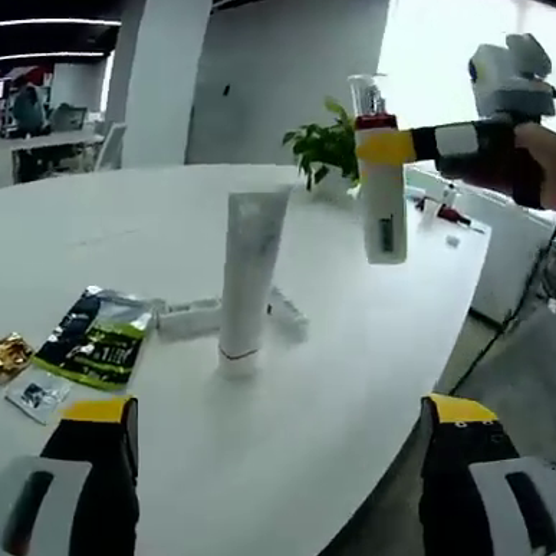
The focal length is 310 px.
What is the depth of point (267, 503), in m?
0.181
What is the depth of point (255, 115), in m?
3.064
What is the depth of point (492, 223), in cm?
187.3
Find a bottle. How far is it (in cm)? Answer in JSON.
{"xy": [380, 180], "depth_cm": 23.4}
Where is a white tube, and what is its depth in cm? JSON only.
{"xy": [255, 213], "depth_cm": 22.3}
